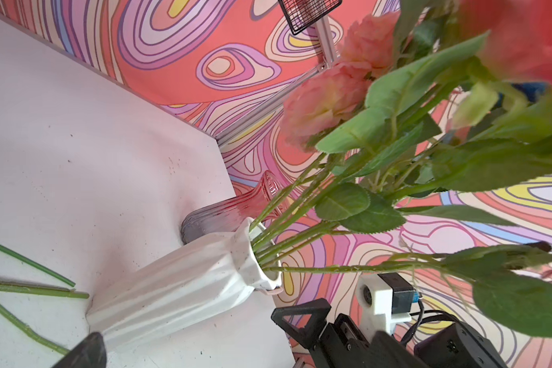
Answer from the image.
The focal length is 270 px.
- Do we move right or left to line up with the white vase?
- left
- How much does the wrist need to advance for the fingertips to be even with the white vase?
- 140 mm
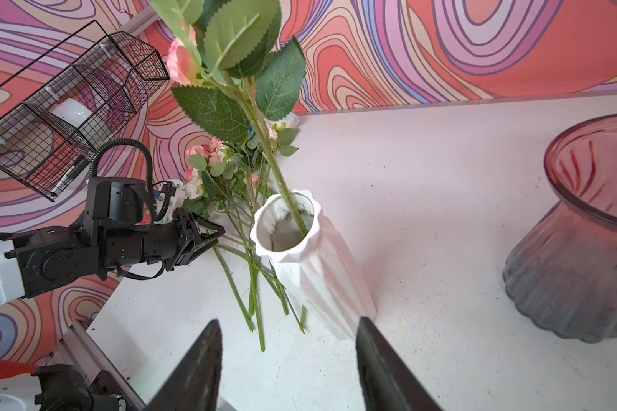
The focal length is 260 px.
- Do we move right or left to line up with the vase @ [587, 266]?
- right
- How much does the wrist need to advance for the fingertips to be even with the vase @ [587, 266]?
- 96 mm
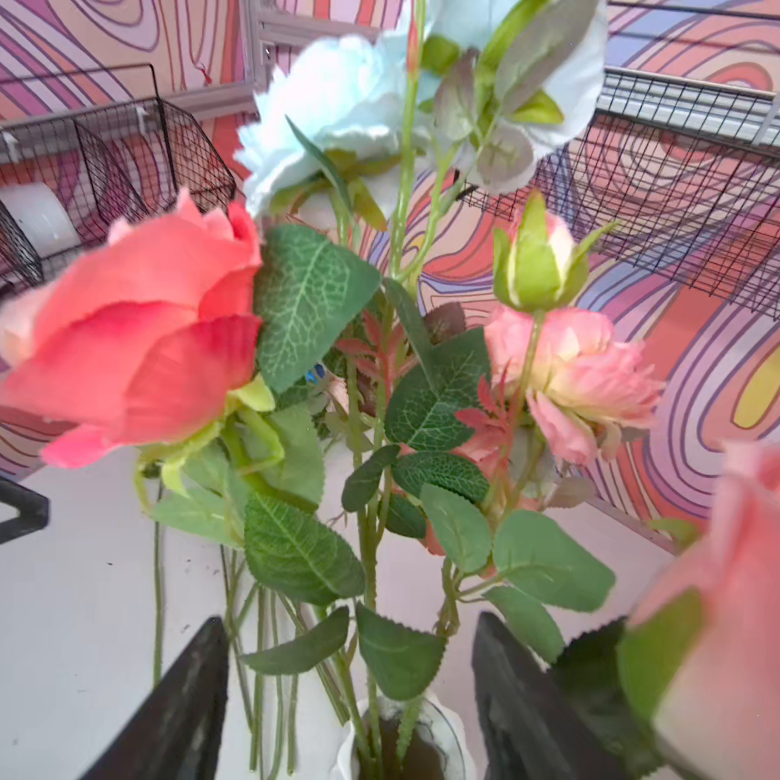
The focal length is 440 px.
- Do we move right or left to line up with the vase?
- right
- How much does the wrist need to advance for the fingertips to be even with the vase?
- 73 mm
